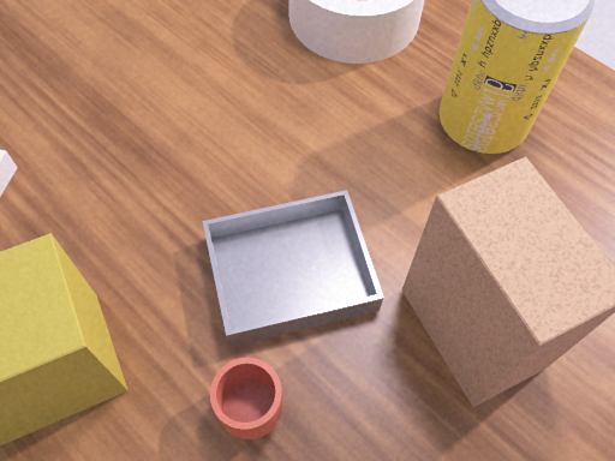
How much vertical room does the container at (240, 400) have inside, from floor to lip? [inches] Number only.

1.2

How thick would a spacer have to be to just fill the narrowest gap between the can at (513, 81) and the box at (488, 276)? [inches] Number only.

3.2

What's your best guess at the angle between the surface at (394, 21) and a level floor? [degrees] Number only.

90

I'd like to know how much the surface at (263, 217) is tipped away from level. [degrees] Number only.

89

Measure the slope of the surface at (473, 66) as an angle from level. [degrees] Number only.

90

